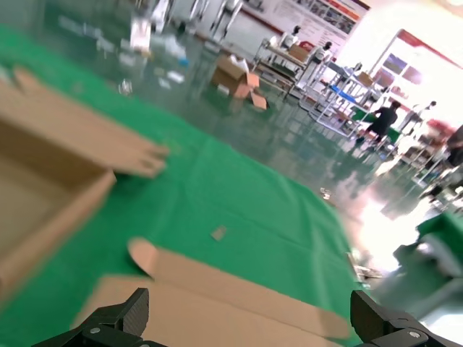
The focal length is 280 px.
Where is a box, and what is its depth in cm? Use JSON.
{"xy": [298, 52], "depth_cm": 559.0}
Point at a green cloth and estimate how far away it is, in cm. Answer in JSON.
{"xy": [285, 243], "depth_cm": 49.8}
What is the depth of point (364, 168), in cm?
451.1
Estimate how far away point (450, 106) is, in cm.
521.9
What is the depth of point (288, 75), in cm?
582.5
